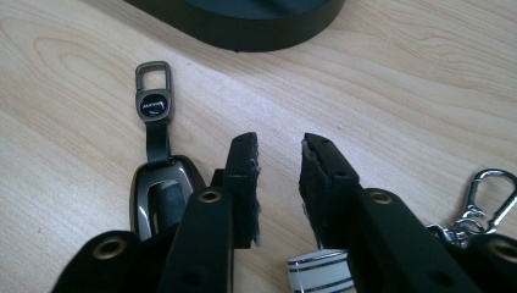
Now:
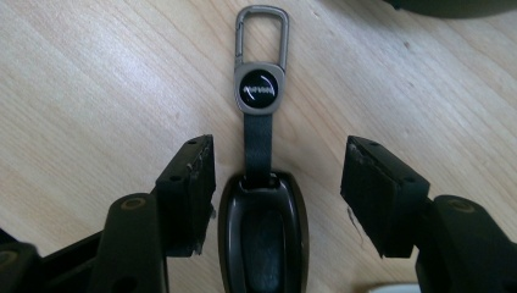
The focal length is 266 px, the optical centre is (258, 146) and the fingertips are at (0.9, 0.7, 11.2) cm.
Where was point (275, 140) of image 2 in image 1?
[174, 142]
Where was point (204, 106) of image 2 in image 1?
[118, 131]
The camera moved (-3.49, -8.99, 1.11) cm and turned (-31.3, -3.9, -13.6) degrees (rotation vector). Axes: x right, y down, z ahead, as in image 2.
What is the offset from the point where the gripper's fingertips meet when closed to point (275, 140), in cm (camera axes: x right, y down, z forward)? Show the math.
Same point in image 1: (174, 142)
Lens distortion: small
Without the rotation = (174, 142) rotated by (31.3, 3.9, 13.6) degrees = (203, -41)
Shift in y = -41 - 140 = -181 px
Pixels from centre = -41 - 146 = -187 px
Depth = (focal length * move down - pixels from centre * move ahead) / shift = (266 * (-8.99) - (-187) * 1.11) / (-181) = (-2391.34 - (-207.57)) / (-181) = -2183.77 / (-181) = 12.1 cm
Right of the camera = (x - centre x) * depth / focal length = (275 - 258) * 12.1 / 266 = 0.8 cm
Down from the camera = (y - centre y) * depth / focal length = (140 - 146) * 12.1 / 266 = -0.3 cm
From the fingertips = (right, down, depth) - fingertips = (0.8, -0.3, 12.1) - (0.9, 0.7, 11.2) = (-0.1, -1.0, 0.9) cm
If I closed now, would that point be between the fingertips? maybe
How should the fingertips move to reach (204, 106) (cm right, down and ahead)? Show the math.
Same point in image 1: (118, 131)
Lens distortion: small
Without the rotation = (118, 131) rotated by (31.3, 3.9, 13.6) degrees = (138, -74)
Shift in y = -74 - 106 = -180 px
Pixels from centre = -74 - 146 = -220 px
Depth = (focal length * move down - pixels from centre * move ahead) / shift = (266 * (-8.99) - (-220) * 1.11) / (-180) = (-2391.34 - (-244.2)) / (-180) = -2147.14 / (-180) = 11.9 cm
Right of the camera = (x - centre x) * depth / focal length = (204 - 258) * 11.9 / 266 = -2.4 cm
Down from the camera = (y - centre y) * depth / focal length = (106 - 146) * 11.9 / 266 = -1.8 cm
From the fingertips = (right, down, depth) - fingertips = (-2.4, -1.8, 11.9) - (0.9, 0.7, 11.2) = (-3.3, -2.5, 0.7) cm
If I closed now, would that point be between the fingertips? no
